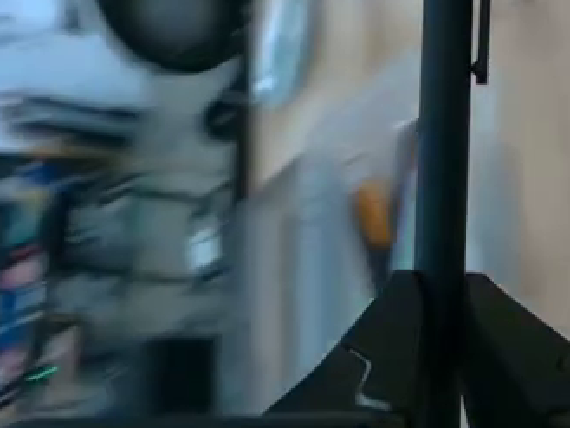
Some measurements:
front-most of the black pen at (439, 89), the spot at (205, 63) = The black pen at (439, 89).
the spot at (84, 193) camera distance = 11.0 feet.
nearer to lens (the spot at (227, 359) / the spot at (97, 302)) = The spot at (227, 359).
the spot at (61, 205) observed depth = 10.6 feet.
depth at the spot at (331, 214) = 1.1 feet.
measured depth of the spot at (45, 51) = 13.2 feet.
